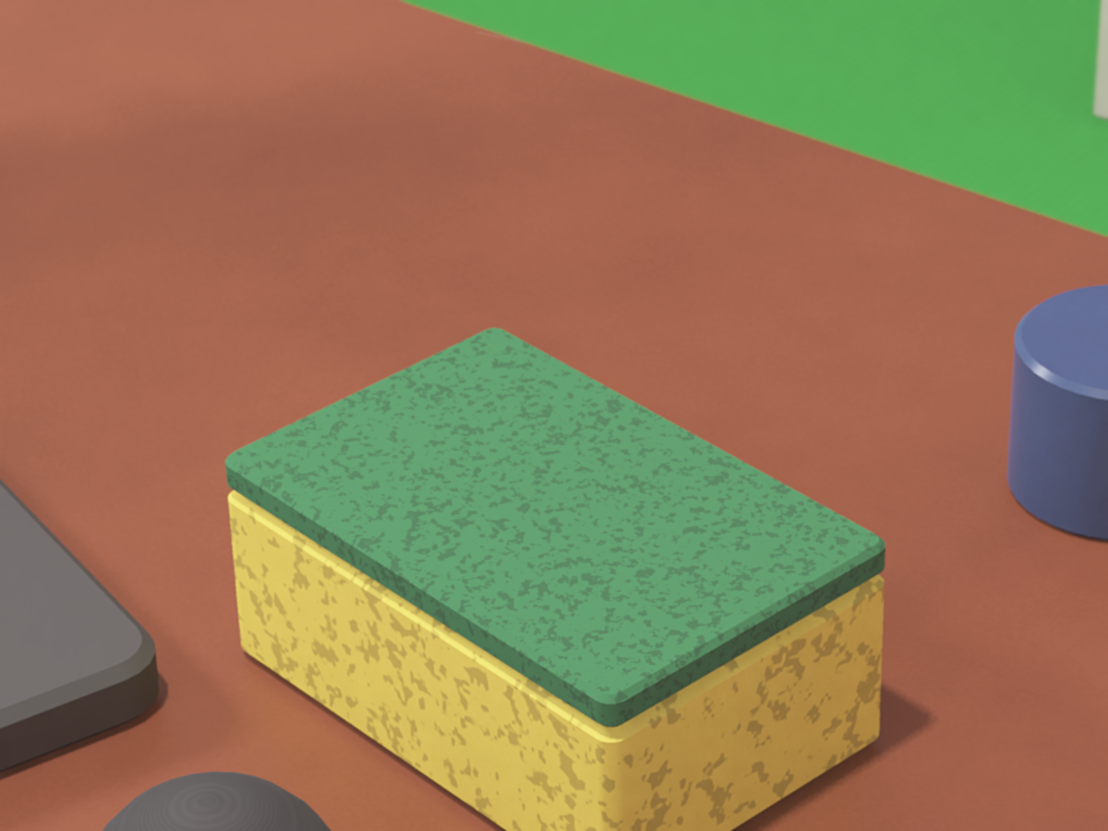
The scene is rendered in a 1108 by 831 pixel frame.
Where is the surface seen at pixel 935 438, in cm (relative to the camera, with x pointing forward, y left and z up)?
(63.0, -7.0, -0.4)

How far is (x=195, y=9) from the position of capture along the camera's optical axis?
79.0 centimetres

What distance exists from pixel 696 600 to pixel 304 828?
73 millimetres

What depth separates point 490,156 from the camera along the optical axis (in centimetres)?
72.6

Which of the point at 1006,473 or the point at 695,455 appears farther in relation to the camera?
the point at 1006,473

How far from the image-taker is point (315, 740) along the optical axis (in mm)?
559

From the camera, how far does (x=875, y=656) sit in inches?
21.37

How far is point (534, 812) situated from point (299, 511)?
6.1cm

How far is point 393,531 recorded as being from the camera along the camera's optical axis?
53.9 cm

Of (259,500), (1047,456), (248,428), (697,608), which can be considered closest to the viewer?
(697,608)

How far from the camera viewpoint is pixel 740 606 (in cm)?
52.0

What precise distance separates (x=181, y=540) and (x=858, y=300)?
0.483ft

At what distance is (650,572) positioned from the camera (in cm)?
52.8

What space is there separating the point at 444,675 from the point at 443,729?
11mm

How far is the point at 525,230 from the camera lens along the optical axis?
69.9cm

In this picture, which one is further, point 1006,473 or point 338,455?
point 1006,473

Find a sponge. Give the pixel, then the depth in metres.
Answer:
(557, 596), 0.523 metres

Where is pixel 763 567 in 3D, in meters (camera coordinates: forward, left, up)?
(0.528, -0.032, -0.023)
